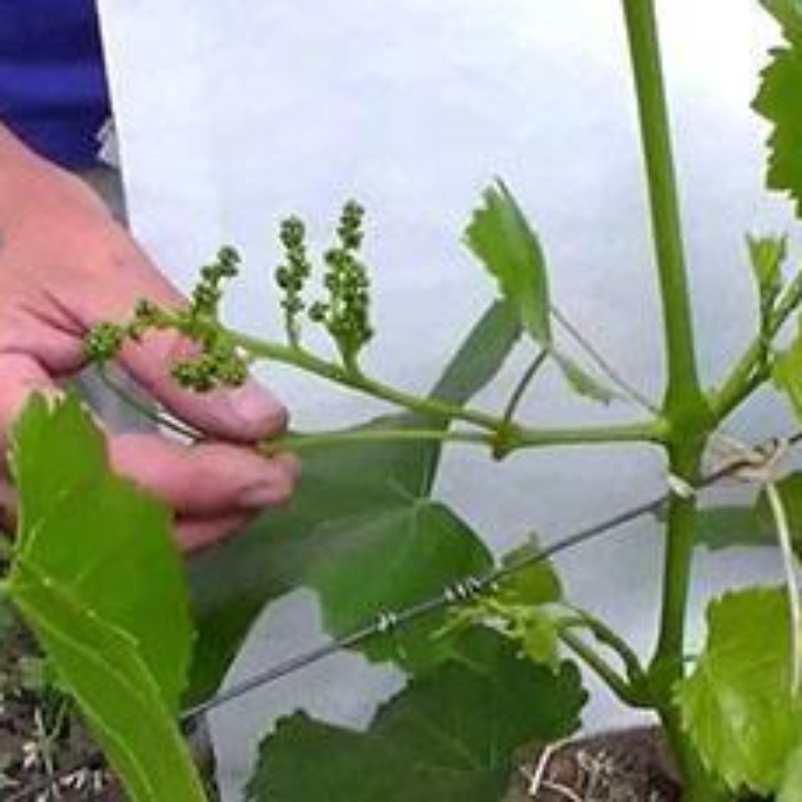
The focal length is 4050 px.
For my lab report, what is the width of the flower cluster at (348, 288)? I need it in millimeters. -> 14 mm, roughly.
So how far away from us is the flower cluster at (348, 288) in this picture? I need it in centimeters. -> Roughly 120.3 cm.
